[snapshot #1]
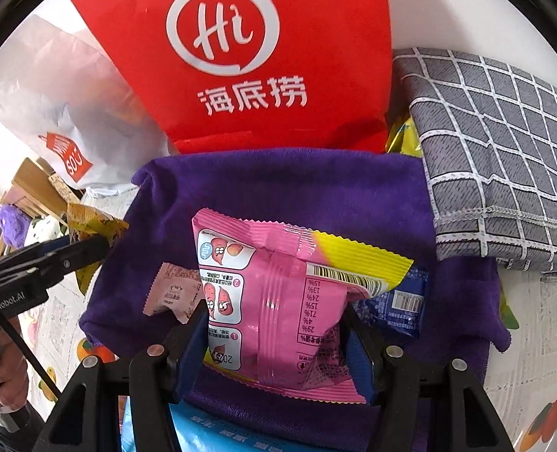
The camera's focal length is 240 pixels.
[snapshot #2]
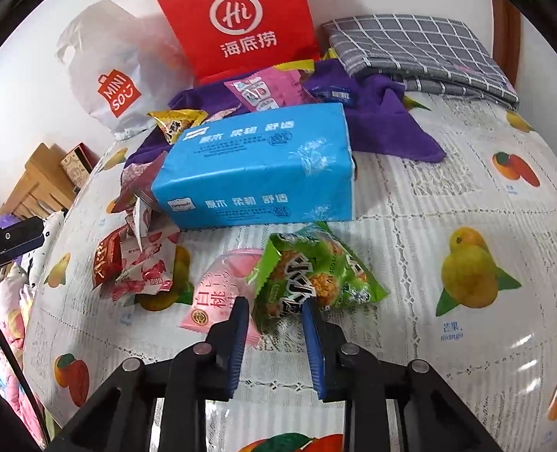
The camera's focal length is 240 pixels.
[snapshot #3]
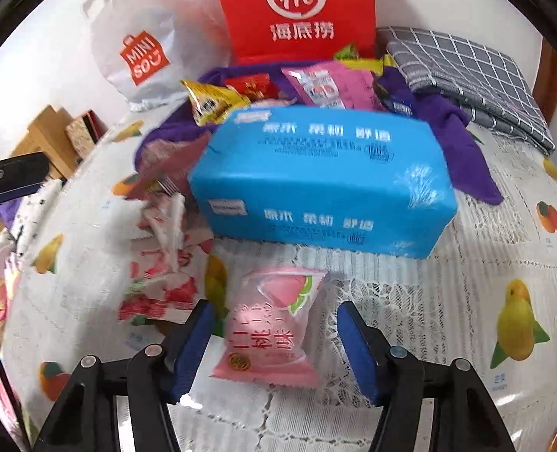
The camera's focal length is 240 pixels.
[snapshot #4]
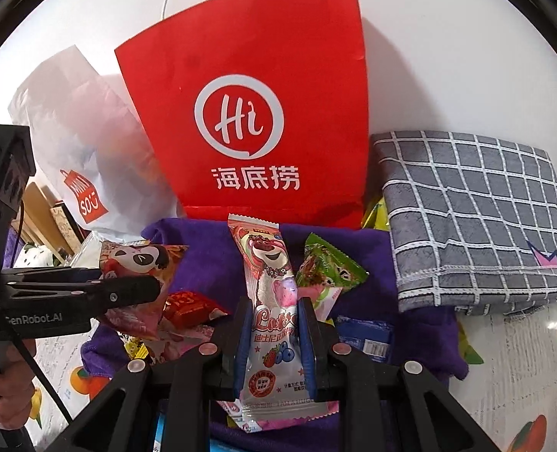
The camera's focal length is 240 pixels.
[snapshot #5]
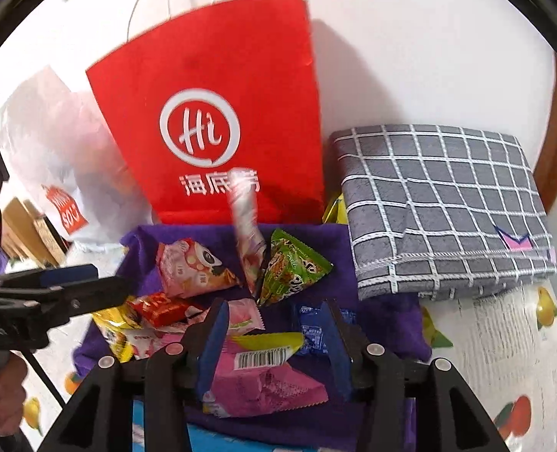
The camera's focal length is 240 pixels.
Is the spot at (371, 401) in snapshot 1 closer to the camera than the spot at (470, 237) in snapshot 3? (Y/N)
Y.
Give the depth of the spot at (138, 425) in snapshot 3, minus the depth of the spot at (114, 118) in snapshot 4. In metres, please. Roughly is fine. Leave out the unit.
-0.19
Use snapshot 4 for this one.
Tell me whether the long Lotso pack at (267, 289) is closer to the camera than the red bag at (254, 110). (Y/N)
Y.
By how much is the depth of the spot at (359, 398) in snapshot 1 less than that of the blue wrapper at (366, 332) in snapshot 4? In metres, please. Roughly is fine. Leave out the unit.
0.07
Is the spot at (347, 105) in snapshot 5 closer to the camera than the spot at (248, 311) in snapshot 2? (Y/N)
N.
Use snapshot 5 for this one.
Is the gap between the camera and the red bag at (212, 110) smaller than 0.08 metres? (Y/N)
N.
